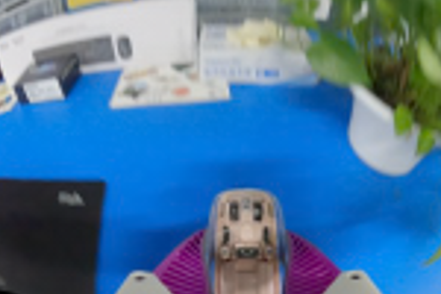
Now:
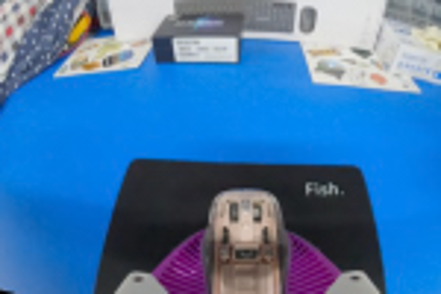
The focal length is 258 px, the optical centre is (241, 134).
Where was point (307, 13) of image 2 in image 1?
[123, 41]
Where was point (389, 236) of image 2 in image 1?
[111, 242]
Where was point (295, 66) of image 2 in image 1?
[108, 92]
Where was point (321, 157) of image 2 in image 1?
[82, 172]
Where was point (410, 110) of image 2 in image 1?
[200, 118]
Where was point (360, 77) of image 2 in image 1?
[159, 94]
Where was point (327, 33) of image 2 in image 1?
[145, 55]
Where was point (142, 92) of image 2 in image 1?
[6, 129]
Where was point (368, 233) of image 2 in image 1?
[91, 236]
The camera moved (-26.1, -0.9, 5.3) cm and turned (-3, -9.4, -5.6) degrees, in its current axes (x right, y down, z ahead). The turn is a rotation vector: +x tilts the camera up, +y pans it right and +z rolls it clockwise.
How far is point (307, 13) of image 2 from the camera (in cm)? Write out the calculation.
Match in image 1: (123, 41)
Lens distortion: too large to triangulate
Depth by eye ≈ 42.0 cm
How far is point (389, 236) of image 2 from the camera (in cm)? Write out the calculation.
Match in image 1: (111, 242)
Lens distortion: too large to triangulate
Depth by eye ≈ 21.2 cm
